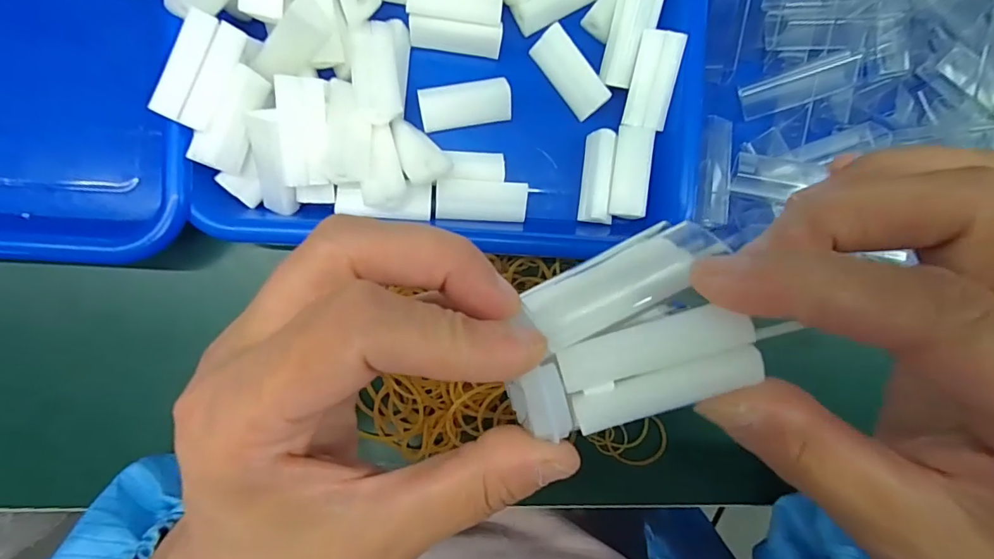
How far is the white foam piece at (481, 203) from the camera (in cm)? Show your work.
Endpoints: (435, 198), (527, 202)
True size ≈ 4.6 cm
Size in the image = √((527 - 435)² + (202 - 198)²) = 92 px
Focal length ≈ 480 px
Depth = focal length × true size / size in the image = 480 × 4.6 / 92 = 24.0 cm
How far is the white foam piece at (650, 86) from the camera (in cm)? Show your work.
Endpoints: (665, 30), (641, 127)
True size ≈ 5.0 cm
Size in the image = √((665 - 641)² + (127 - 30)²) = 100 px
Depth = focal length × true size / size in the image = 480 × 5.0 / 100 = 24.0 cm
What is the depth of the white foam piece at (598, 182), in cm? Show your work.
Endpoints: (600, 129), (593, 223)
True size ≈ 4.9 cm
Size in the image = √((600 - 593)² + (223 - 129)²) = 94 px
Depth = focal length × true size / size in the image = 480 × 4.9 / 94 = 25.0 cm
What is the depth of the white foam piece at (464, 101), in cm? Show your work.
Endpoints: (419, 111), (511, 97)
True size ≈ 4.7 cm
Size in the image = √((511 - 419)² + (111 - 97)²) = 93 px
Depth = focal length × true size / size in the image = 480 × 4.7 / 93 = 24.3 cm
